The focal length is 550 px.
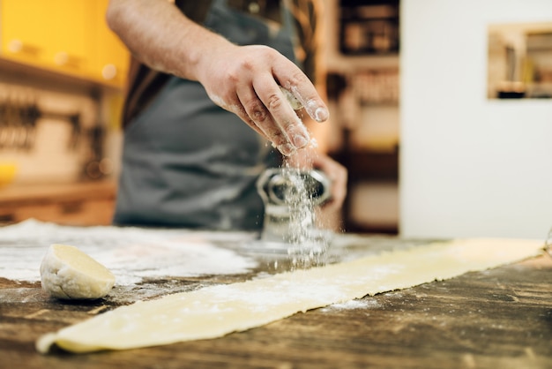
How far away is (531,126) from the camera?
2.22 metres

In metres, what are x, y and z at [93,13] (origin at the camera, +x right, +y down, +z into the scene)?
(-0.98, -0.92, 2.96)

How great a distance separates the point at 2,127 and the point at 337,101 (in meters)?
2.36

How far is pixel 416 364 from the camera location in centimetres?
50

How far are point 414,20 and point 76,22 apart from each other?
1.68 m

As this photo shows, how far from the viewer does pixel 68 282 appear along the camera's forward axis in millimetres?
676

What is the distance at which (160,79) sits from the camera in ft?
5.14

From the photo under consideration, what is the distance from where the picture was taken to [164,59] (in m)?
1.06

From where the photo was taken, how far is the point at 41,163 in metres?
2.95

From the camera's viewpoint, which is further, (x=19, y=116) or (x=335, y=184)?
(x=19, y=116)

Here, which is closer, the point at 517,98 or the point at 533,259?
the point at 533,259

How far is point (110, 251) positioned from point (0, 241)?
286 mm

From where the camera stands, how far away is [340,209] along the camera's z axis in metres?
4.04

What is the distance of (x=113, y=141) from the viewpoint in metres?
3.53

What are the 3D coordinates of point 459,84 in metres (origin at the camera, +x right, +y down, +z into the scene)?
(0.77, -0.42, 2.30)

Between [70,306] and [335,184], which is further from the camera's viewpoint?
[335,184]

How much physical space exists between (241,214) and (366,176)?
254 centimetres

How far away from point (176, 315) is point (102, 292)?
0.13m

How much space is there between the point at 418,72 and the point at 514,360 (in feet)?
6.55

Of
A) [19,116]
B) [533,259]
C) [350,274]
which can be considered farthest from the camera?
[19,116]

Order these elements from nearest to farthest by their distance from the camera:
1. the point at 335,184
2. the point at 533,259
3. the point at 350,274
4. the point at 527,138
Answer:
the point at 350,274, the point at 533,259, the point at 335,184, the point at 527,138

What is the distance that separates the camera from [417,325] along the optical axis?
616 mm

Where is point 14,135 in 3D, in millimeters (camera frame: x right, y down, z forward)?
(-1299, -243, 2734)
